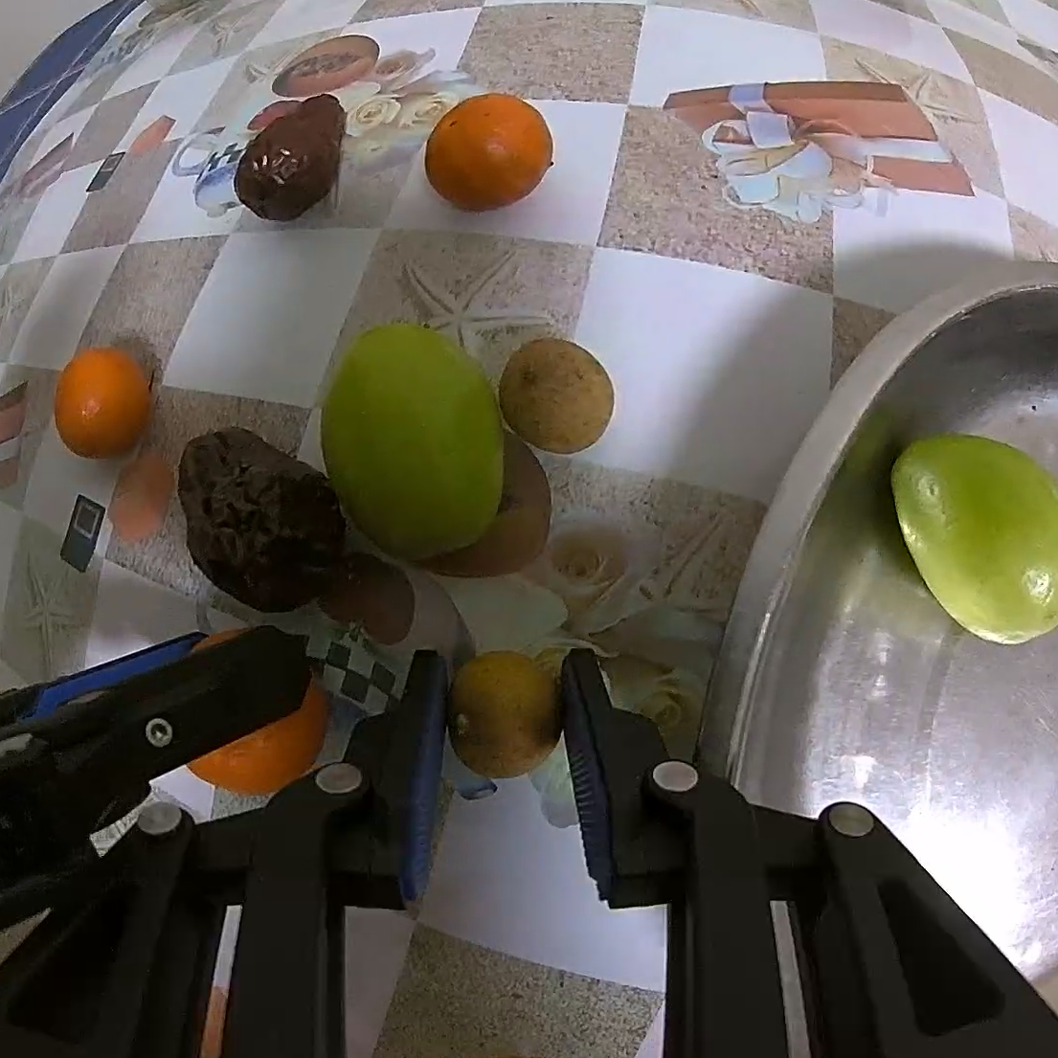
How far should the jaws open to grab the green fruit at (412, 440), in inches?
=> 1.5 in
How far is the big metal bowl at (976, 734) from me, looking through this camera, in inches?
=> 4.0 in
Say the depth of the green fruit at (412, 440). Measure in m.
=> 0.111 m
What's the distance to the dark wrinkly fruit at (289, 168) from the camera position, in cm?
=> 15.0 cm
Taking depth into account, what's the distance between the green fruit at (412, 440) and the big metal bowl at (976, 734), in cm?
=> 15.1 cm
